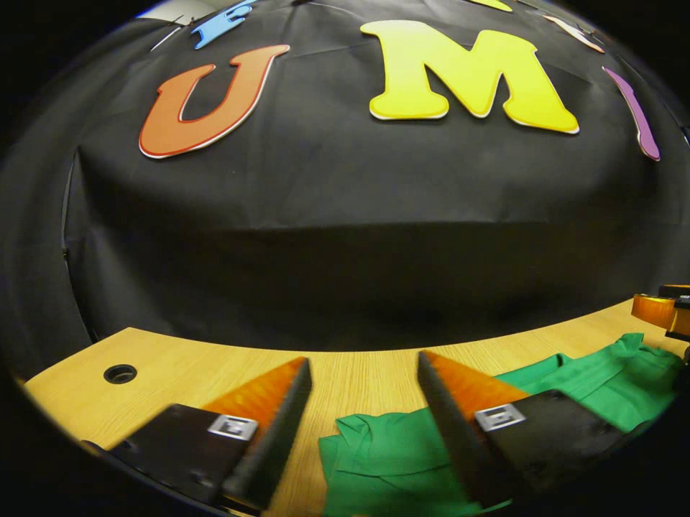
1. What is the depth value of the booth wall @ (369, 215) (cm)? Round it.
28 centimeters
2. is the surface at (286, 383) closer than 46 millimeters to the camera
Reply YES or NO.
NO
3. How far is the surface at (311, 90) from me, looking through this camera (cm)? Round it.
26 centimeters
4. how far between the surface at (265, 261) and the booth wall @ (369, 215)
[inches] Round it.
6 inches
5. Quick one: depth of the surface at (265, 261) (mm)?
313 millimeters
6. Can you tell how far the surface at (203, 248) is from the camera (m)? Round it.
0.31 meters
